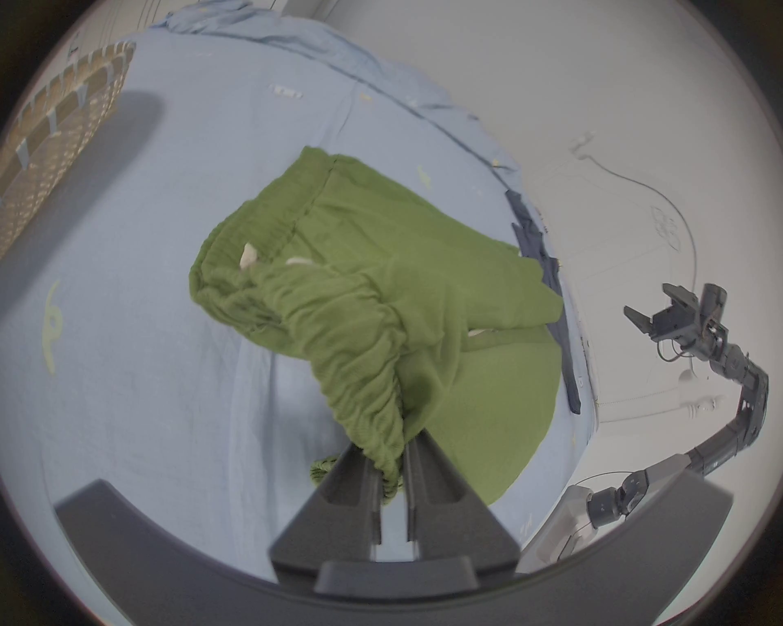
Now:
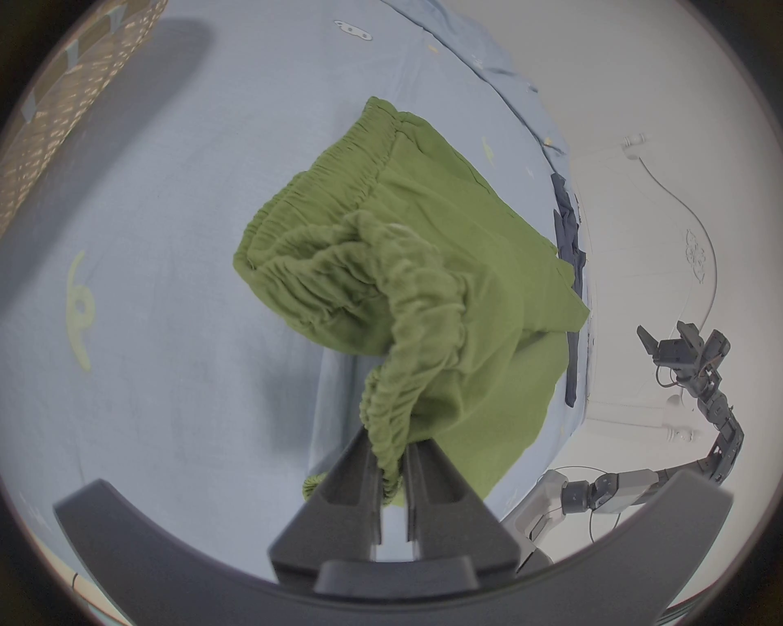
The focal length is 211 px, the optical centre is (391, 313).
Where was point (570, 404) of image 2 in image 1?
[576, 411]
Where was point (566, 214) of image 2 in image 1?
[526, 225]
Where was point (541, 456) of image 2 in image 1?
[557, 471]
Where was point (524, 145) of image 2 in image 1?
[470, 169]
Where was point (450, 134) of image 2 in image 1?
[379, 165]
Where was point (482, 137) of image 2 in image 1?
[418, 165]
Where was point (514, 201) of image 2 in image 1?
[460, 217]
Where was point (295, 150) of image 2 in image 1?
[224, 195]
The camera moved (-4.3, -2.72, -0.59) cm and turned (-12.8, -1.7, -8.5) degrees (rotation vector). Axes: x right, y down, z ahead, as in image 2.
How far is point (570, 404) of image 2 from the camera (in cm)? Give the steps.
Match in image 1: (576, 411)
Lens distortion: too large to triangulate
Estimated depth ≈ 42.7 cm
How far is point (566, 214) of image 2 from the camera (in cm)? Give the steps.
Match in image 1: (526, 225)
Lens distortion: too large to triangulate
Estimated depth ≈ 47.1 cm
